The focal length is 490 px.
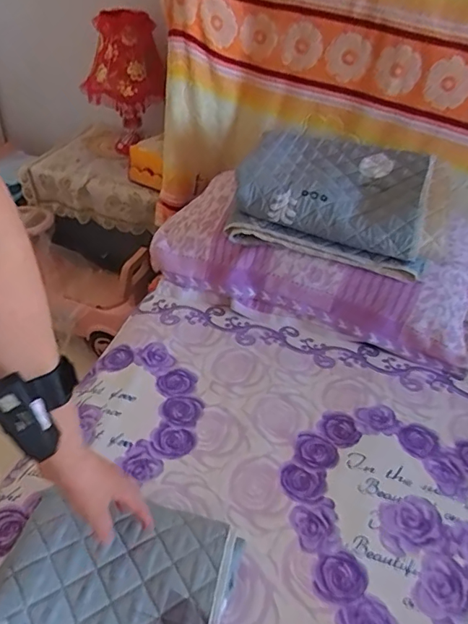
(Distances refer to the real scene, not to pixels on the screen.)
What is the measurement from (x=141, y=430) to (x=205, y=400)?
0.119m

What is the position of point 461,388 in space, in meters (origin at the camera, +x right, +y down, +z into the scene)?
(0.418, 0.141, 0.895)

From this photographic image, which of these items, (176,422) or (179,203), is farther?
(179,203)

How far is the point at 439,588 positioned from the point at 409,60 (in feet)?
2.802

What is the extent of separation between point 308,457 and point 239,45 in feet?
2.880

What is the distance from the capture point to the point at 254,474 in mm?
725

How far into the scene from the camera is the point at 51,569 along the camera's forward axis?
53.5 centimetres

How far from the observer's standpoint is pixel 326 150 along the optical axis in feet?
3.251

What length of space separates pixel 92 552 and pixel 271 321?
1.777ft

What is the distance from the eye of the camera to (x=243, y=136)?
120.0cm

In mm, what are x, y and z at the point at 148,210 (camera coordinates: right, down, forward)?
(-230, -272, 1311)

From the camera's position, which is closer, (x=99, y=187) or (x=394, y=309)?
(x=394, y=309)

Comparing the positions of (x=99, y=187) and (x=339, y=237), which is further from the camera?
(x=99, y=187)

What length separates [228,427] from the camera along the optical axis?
778 mm

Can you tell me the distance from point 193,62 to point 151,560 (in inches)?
38.08

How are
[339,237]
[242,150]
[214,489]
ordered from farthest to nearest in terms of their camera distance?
[242,150], [339,237], [214,489]

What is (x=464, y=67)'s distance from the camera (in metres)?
0.895

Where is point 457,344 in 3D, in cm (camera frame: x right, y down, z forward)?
(41.4, 6.1, 90.5)

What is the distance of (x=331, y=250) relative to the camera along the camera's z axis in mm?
890

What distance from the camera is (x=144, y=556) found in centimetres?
56.5

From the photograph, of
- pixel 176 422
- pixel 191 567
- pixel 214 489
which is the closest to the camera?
pixel 191 567

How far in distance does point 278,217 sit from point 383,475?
18.28 inches

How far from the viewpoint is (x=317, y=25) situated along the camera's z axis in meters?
0.953
